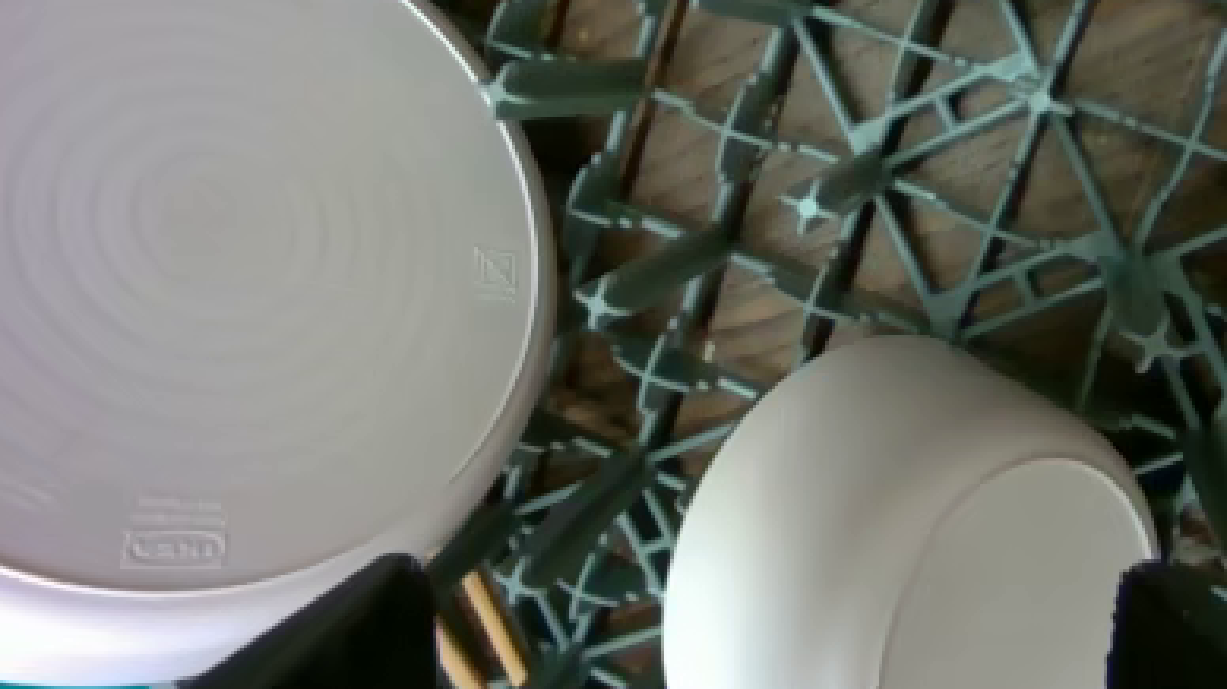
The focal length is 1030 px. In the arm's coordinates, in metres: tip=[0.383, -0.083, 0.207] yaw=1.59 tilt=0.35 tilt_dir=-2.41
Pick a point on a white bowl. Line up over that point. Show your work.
White bowl: at (909, 576)
Where the gripper would land: (943, 250)
Error right in the picture ~ 0.003 m
Error up in the picture ~ -0.043 m
Picture right, in the arm's axes = (cos(yaw), sin(yaw)) = (cos(1.59), sin(1.59)) = (-0.019, 1.000)
Picture up, in the arm's axes = (-sin(yaw), cos(yaw)) = (-1.000, -0.019)
Move = error right * picture right + error up * picture up = 0.003 * (-0.019, 1.000) + (-0.043) * (-1.000, -0.019) = (0.043, 0.004) m
New position = tip + move = (0.383, -0.083) + (0.043, 0.004) = (0.426, -0.079) m
Length of the move = sqrt(0.043**2 + 0.004**2) = 0.043 m
Lined up already (within 0.02 m)? 0.043 >= 0.02, so no
